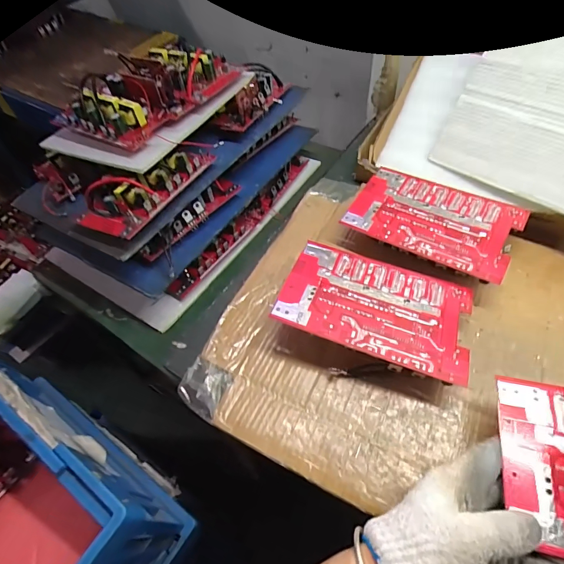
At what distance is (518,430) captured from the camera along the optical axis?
309 millimetres

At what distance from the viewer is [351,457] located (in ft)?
1.14

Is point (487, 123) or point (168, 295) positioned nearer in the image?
point (487, 123)

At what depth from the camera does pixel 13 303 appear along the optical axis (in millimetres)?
624

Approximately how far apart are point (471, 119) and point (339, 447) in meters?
0.44

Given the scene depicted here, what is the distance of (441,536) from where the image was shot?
0.25 metres

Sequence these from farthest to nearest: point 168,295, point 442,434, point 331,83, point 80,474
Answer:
point 331,83 > point 168,295 > point 442,434 > point 80,474

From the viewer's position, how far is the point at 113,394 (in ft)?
4.56

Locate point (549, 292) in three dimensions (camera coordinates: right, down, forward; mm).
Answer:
(318, 12, 437)

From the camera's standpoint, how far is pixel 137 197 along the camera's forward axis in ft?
1.62

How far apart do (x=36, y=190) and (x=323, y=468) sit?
575mm

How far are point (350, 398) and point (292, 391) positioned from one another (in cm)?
6.1

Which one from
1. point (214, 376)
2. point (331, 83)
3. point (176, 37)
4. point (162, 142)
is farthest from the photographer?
point (331, 83)

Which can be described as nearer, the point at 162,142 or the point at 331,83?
the point at 162,142

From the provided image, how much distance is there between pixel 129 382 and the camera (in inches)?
55.85

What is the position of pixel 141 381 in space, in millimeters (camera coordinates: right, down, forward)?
(-551, 387, 1434)

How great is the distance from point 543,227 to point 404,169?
8.04 inches

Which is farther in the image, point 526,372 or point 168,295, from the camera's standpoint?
point 168,295

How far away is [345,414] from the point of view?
1.216 ft

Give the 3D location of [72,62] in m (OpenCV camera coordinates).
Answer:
(-0.520, -0.543, 0.910)

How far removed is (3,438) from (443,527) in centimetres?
44.2

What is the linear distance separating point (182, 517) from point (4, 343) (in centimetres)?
82.9

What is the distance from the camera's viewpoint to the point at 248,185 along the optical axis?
63.8 cm
